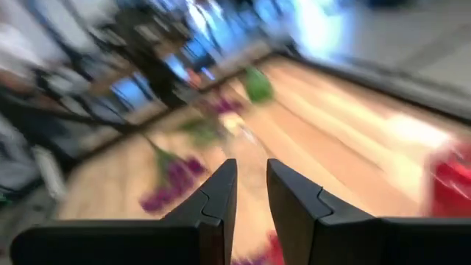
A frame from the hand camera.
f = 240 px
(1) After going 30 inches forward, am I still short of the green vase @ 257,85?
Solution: No.
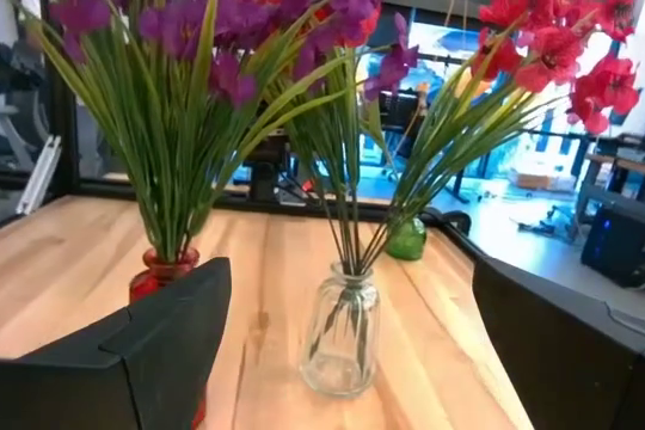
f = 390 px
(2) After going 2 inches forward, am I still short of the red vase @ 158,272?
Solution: Yes.
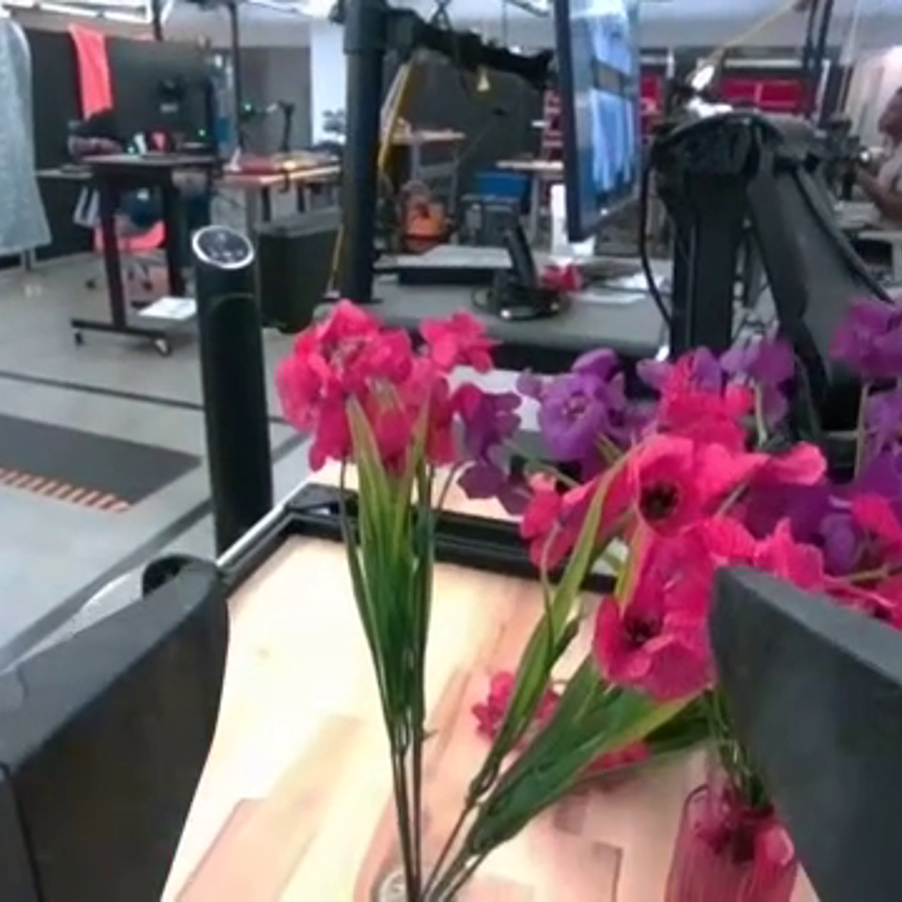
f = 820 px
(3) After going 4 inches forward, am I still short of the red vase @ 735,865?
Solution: Yes.
